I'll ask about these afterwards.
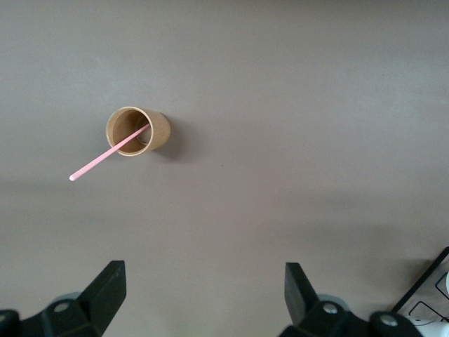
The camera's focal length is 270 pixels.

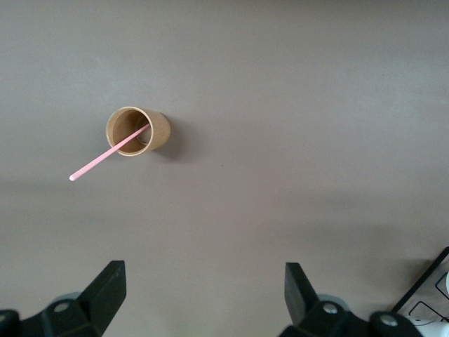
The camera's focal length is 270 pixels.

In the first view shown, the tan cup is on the left.
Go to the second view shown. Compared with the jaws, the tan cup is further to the left in the image.
